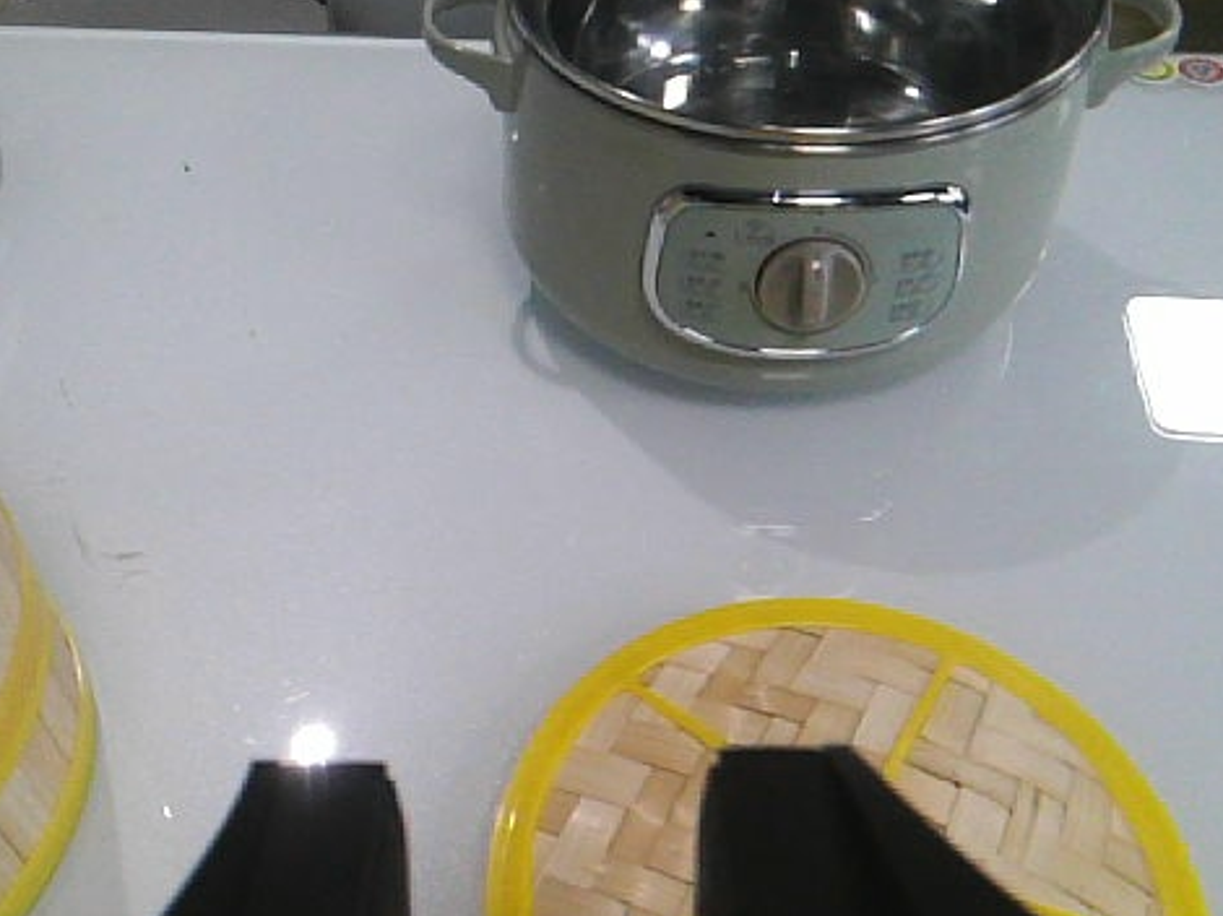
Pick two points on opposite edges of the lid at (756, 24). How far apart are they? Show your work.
Actual size: about 22.1 cm
Edges: (516, 24), (1104, 24)
Size in the image = 1104 - 516 = 588 px
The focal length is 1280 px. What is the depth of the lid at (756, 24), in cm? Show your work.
Depth = focal length * actual size / size in the image = 1280 * 22.1 / 588 = 48.1 cm
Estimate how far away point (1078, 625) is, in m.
0.487
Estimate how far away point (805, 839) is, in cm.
9.5
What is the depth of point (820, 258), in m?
0.473
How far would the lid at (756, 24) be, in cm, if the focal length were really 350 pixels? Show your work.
Depth = focal length * actual size / size in the image = 350 * 22.1 / 588 = 13.2 cm
